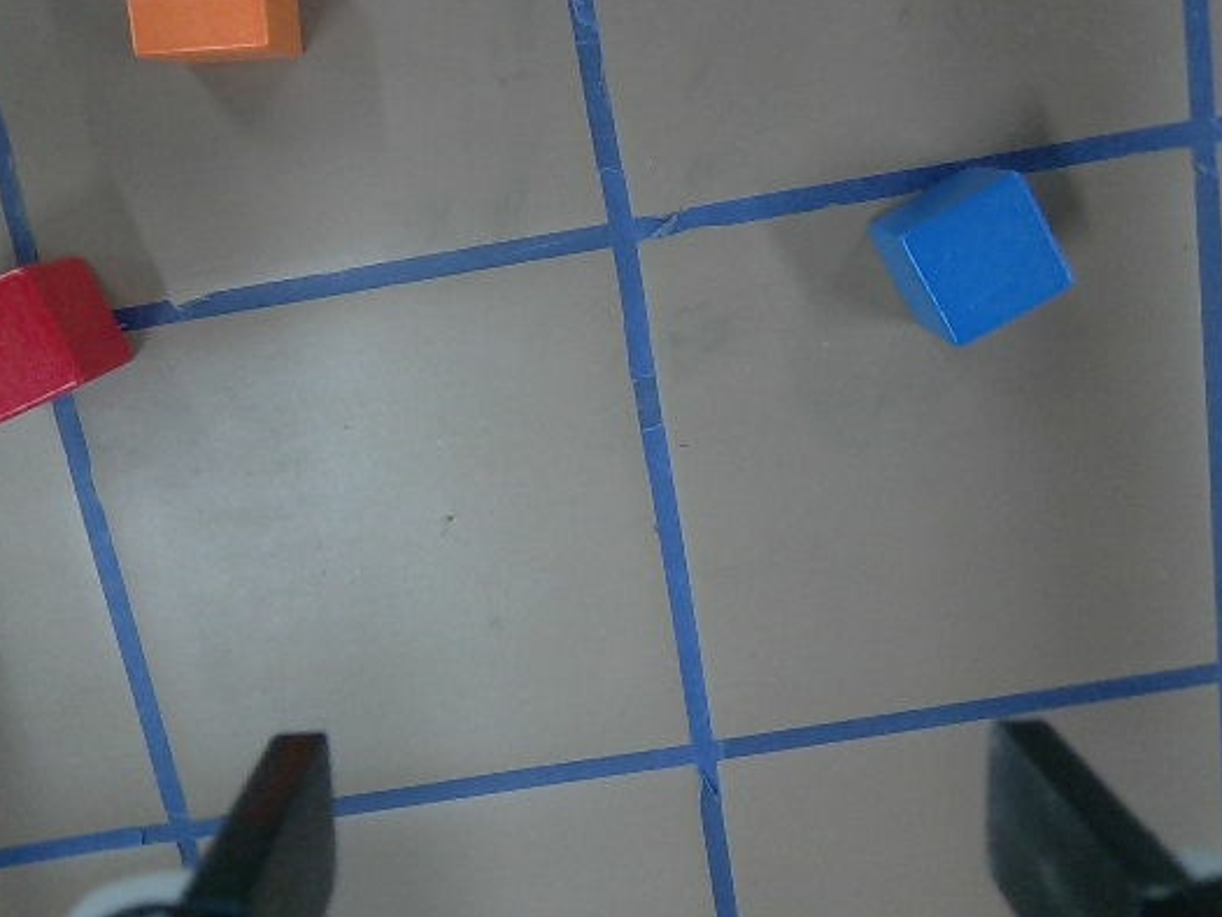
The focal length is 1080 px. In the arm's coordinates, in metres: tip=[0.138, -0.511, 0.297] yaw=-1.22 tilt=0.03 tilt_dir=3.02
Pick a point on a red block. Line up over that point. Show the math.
Red block: pixel (17, 343)
Going straight down, the gripper lands at: (612, 399)
Error right in the image ≈ -0.224 m
Error up in the image ≈ 0.034 m
Image right, in the arm's axes = (cos(yaw), sin(yaw)) = (cos(-1.22), sin(-1.22)) = (0.344, -0.939)
Image up, in the arm's axes = (-sin(yaw), cos(yaw)) = (0.939, 0.344)
Move = error right · image right + error up · image up = -0.224 · (0.344, -0.939) + 0.034 · (0.939, 0.344) = (-0.045, 0.222) m
New position = tip + move = (0.138, -0.511) + (-0.045, 0.222) = (0.093, -0.289) m
Length of the move = √((-0.045)² + 0.222²) = 0.227 m
Lined up before the move (within 0.02 m)? 0.227 ≥ 0.02, so no
